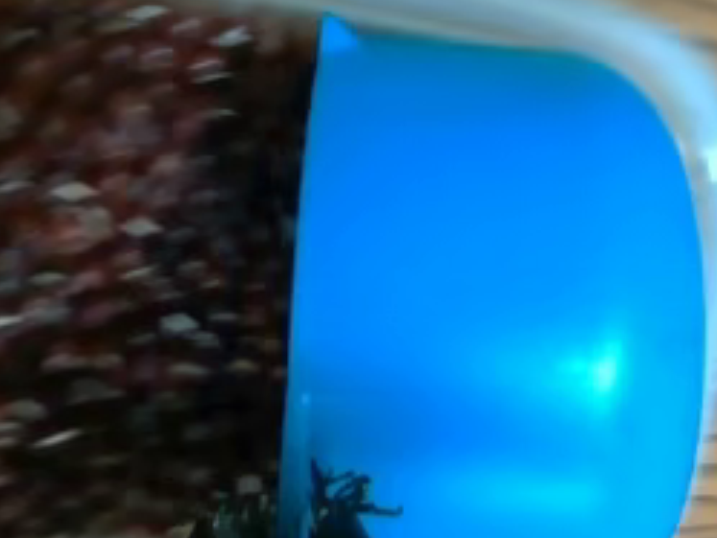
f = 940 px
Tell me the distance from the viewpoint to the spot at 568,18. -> 8.7 inches
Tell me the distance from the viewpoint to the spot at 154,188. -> 5.4 inches
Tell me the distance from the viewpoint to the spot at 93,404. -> 5.6 inches
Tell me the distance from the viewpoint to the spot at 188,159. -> 5.5 inches
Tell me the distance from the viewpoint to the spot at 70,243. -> 5.3 inches
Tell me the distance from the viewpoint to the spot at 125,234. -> 5.4 inches
